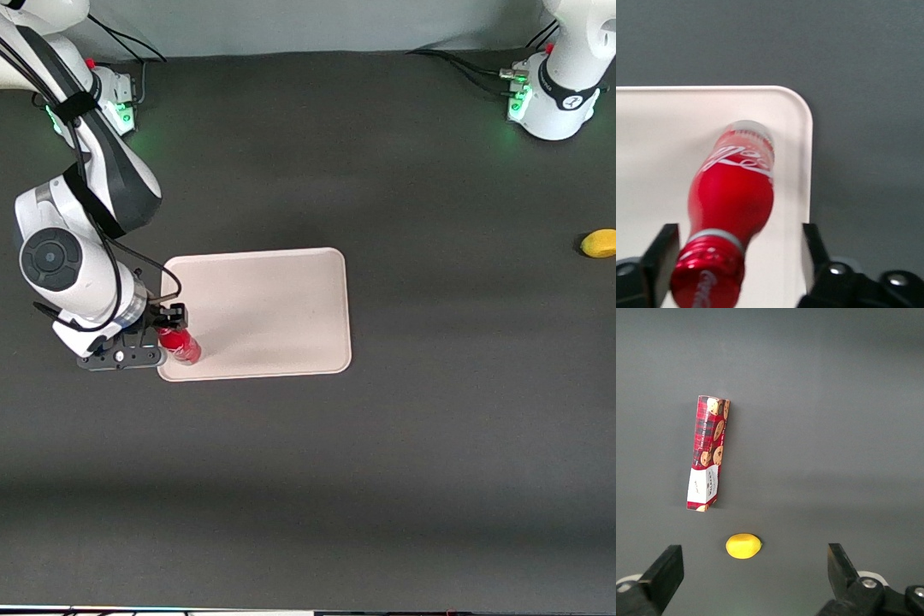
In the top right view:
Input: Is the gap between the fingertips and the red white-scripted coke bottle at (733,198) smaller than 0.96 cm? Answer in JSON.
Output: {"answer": false}
